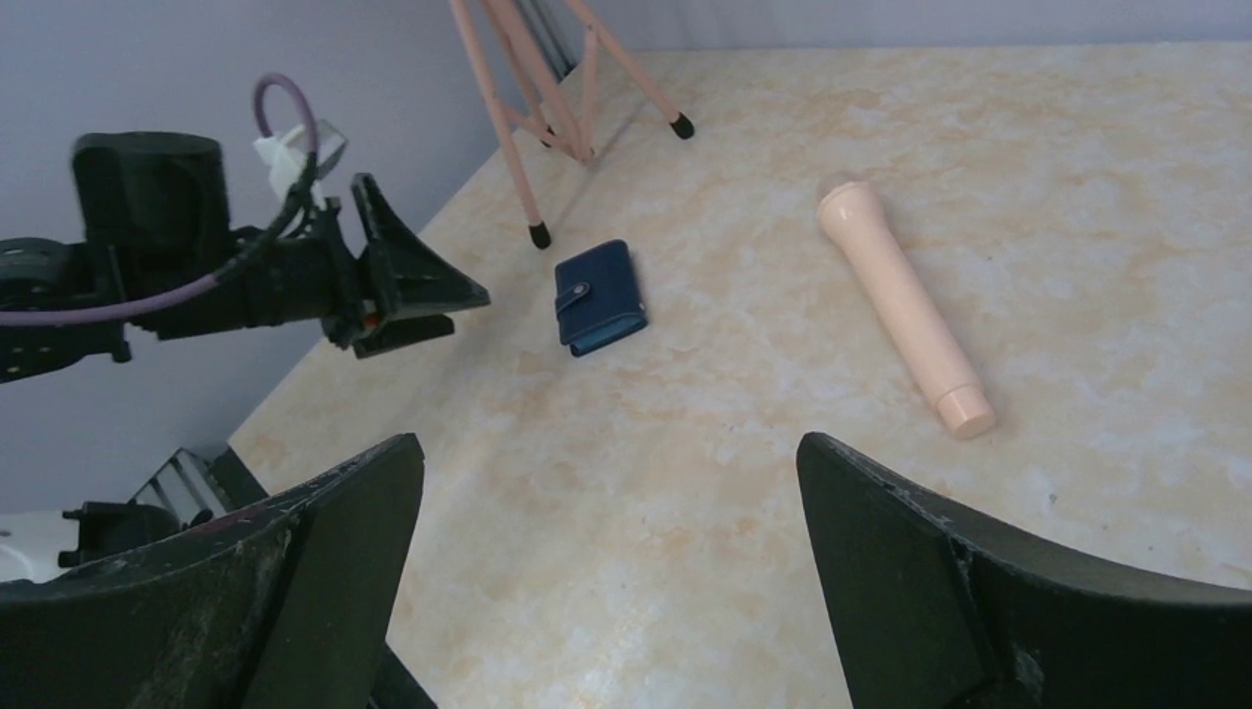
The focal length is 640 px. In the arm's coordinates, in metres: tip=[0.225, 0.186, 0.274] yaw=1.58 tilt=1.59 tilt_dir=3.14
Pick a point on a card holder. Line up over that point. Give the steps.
Card holder: pixel (601, 316)
Where the gripper would land: (817, 707)
Offset right in the picture: about -0.115 m
Offset up in the picture: about 0.305 m
Picture right, in the arm's axes = (cos(yaw), sin(yaw)) = (cos(1.58), sin(1.58)) = (-0.009, 1.000)
Picture up, in the arm's axes = (-sin(yaw), cos(yaw)) = (-1.000, -0.009)
Move = offset right * picture right + offset up * picture up = -0.115 * (-0.009, 1.000) + 0.305 * (-1.000, -0.009) = (-0.304, -0.118) m
Target = tip + move = (0.225, 0.186) + (-0.304, -0.118) = (-0.079, 0.068) m
Length of the move = sqrt((-0.304)^2 + (-0.118)^2) = 0.326 m
Already lined up (within 0.02 m)? 0.326 >= 0.02, so no
